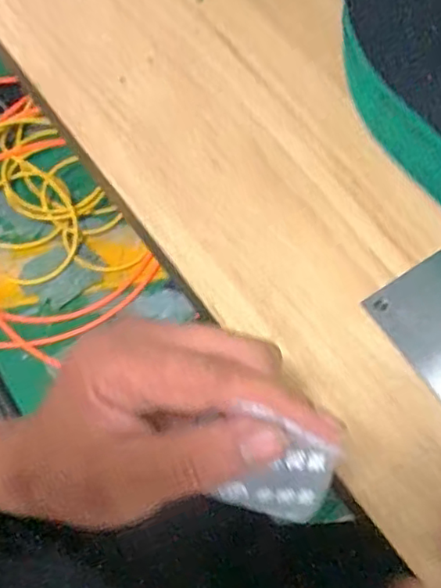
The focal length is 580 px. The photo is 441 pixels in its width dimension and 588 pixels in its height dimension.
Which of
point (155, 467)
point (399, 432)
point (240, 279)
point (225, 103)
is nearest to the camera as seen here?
point (155, 467)

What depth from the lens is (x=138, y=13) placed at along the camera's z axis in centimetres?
40.9

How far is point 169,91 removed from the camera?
1.258 feet

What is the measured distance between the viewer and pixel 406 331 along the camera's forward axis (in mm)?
369

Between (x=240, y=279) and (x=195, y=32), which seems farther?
(x=195, y=32)

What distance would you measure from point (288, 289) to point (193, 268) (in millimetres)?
53

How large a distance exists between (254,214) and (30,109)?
1.213 m

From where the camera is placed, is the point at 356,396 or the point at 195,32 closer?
the point at 356,396

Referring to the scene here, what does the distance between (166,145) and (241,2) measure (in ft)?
0.388

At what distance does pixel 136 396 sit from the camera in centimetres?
18.5

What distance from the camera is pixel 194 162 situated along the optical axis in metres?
0.355

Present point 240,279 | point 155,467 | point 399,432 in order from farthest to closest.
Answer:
point 240,279, point 399,432, point 155,467

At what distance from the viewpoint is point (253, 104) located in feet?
1.247

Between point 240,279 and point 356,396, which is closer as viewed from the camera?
point 356,396

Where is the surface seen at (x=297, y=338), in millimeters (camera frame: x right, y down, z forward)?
(42, 27, 304)

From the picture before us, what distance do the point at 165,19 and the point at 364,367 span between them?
0.834 ft

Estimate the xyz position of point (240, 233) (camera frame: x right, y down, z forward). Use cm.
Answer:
(1.3, -2.9, 33.3)

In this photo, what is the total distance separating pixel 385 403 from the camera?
0.284 metres

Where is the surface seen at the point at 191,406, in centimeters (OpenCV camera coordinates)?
(-0.8, 3.8, 18.2)

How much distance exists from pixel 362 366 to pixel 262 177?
12.7 cm

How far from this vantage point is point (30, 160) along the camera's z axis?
4.448 ft

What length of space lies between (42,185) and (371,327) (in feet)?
3.813

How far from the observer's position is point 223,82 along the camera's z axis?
38.5 centimetres
